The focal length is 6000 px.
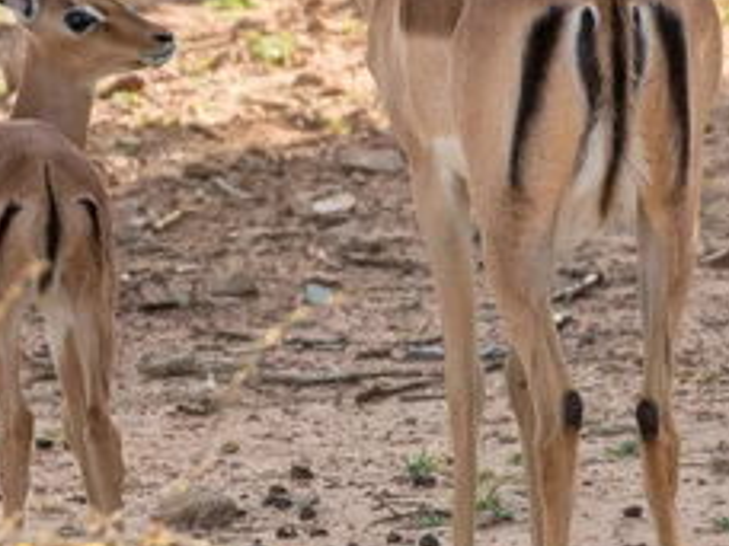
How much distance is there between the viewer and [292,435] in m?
15.0

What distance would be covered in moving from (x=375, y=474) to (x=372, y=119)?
5.18 meters

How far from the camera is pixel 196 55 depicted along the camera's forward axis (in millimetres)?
20655

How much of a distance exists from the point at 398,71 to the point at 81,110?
2.74m

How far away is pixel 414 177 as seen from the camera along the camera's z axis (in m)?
11.7

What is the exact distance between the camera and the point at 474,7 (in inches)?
422

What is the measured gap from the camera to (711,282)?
1707cm

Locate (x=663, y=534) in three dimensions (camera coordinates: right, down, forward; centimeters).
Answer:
(52, 46, 1049)

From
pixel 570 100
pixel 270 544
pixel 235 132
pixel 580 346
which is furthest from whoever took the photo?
pixel 235 132

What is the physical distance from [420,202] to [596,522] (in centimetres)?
231

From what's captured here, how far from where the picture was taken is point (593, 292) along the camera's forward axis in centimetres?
1701

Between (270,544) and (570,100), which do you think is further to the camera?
(270,544)

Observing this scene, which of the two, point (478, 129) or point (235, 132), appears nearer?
point (478, 129)

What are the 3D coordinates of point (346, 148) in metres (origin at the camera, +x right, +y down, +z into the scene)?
(-0.06, -0.40, 19.11)

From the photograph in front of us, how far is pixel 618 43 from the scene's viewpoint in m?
10.5

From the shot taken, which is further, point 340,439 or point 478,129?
point 340,439

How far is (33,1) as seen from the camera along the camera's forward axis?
14291 mm

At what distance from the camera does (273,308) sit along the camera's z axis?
1685 centimetres

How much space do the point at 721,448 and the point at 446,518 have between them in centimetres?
103

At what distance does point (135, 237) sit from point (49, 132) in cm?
514

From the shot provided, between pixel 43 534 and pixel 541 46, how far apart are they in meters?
3.22

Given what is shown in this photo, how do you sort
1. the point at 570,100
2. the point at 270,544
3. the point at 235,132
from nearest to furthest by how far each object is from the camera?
the point at 570,100, the point at 270,544, the point at 235,132

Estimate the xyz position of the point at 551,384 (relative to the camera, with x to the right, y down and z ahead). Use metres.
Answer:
(0.33, 0.20, 10.51)
